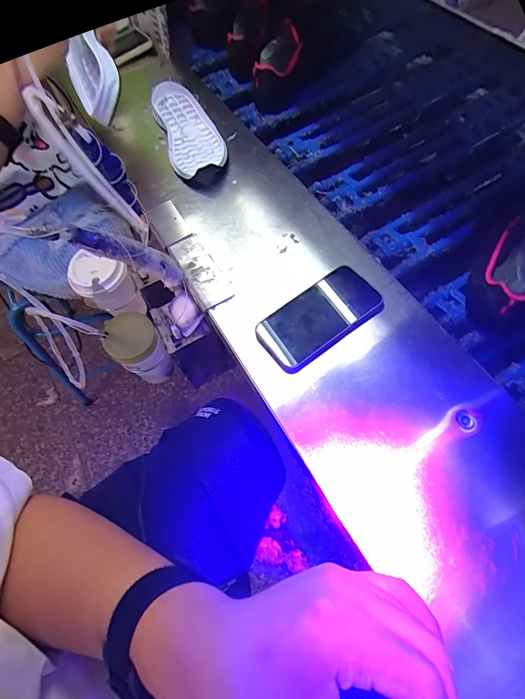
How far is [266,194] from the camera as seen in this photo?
2.009ft

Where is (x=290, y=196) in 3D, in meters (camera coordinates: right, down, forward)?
(0.046, -0.253, 0.600)

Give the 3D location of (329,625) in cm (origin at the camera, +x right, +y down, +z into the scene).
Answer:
(2.8, 11.5, 15.2)

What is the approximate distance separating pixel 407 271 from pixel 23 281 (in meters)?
0.736

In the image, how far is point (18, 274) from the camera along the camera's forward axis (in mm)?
732

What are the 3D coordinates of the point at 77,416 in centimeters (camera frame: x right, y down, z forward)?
(-66.2, 24.0, 130.3)

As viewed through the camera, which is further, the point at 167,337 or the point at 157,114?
the point at 157,114

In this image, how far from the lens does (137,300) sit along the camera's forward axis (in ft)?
2.138

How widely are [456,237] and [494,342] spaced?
18.9 centimetres

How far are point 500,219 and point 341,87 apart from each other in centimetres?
46.0

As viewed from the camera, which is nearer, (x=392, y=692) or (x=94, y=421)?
(x=392, y=692)

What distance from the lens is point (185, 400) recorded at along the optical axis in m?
1.272

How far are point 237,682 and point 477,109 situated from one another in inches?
36.32

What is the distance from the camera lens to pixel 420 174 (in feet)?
2.111

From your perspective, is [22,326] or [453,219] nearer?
[453,219]

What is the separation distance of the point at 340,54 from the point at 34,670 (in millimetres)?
1021

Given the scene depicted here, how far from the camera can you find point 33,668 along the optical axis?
0.790 feet

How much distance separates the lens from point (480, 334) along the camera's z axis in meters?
0.497

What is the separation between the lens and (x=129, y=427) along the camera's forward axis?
1.256 metres

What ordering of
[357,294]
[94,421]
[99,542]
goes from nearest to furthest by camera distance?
[99,542] → [357,294] → [94,421]

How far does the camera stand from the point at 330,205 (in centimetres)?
62.4

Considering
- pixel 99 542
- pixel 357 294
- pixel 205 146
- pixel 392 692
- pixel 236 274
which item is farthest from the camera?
pixel 205 146

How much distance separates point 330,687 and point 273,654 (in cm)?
2.5
